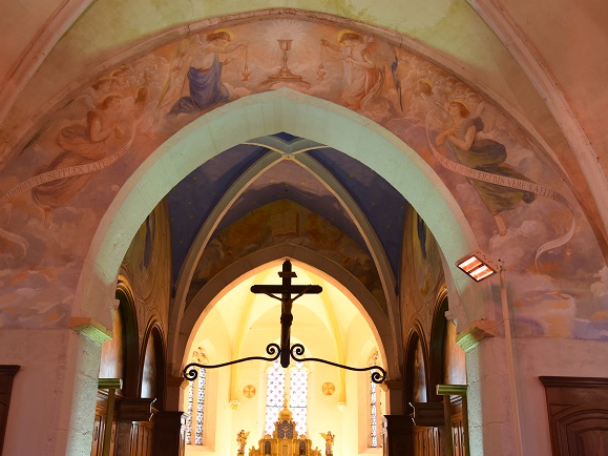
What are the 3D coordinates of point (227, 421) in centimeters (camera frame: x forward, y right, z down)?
(1953, -214, 541)

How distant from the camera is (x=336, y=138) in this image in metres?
7.45

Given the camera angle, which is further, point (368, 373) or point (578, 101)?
point (368, 373)

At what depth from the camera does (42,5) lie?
6011 millimetres

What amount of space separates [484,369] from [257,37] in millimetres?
3910

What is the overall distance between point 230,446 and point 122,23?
49.3 feet

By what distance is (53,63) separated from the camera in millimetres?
6658

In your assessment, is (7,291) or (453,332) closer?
(7,291)

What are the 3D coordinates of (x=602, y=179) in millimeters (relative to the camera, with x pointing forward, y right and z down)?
(6315, 2673, -438)

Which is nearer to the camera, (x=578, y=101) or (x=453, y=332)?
(x=578, y=101)

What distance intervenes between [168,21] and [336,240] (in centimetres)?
716

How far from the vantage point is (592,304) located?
6.12 m

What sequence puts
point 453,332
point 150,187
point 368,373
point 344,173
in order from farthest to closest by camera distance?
point 368,373, point 344,173, point 453,332, point 150,187

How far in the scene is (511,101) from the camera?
6.82 m

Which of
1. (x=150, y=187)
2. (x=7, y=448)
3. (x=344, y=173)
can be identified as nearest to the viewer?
(x=7, y=448)

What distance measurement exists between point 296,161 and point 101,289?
17.3ft

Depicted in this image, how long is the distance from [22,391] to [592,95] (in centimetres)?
554

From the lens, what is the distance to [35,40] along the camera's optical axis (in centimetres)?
616

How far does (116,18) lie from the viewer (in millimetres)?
6694

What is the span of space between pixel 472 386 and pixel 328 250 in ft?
23.6

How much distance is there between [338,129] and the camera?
729cm

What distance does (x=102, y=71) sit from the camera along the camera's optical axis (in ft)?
22.7

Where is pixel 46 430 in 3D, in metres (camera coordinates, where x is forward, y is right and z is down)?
(5.65, -2.09, 1.64)
